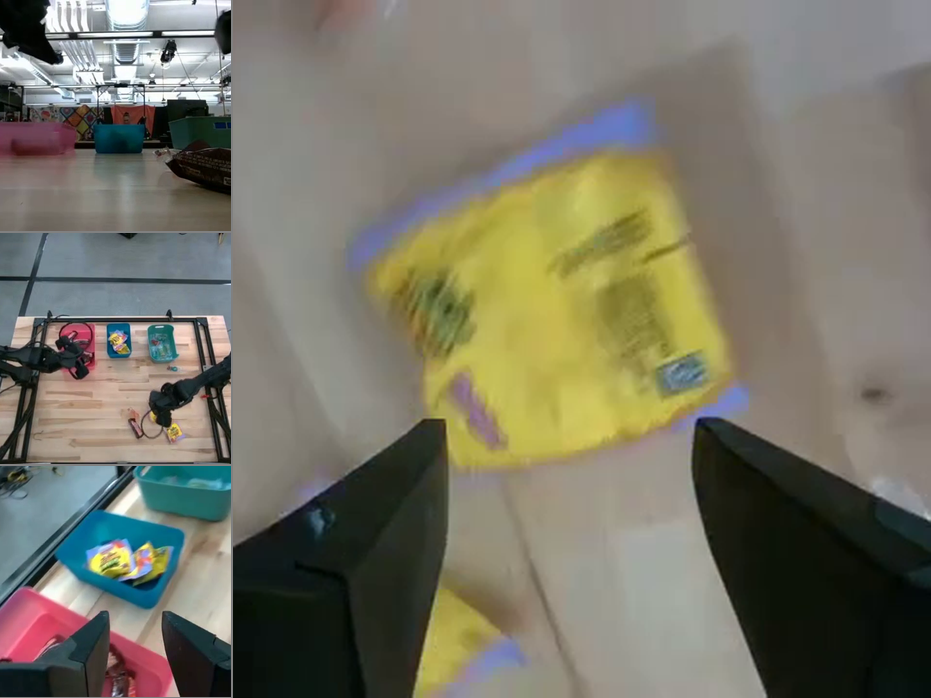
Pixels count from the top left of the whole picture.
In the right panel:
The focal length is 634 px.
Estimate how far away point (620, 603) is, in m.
0.186
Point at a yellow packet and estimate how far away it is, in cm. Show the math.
Location: (555, 309)
Edges: (489, 172), (624, 441)
Span in pixels = √((624 − 489)² + (441 − 172)²) = 301 px
True span ≈ 7.7 cm
Depth = focal length × true span / span in pixels = 634 × 7.7 / 301 = 16.2 cm
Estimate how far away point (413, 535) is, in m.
0.078
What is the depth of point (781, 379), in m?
0.162
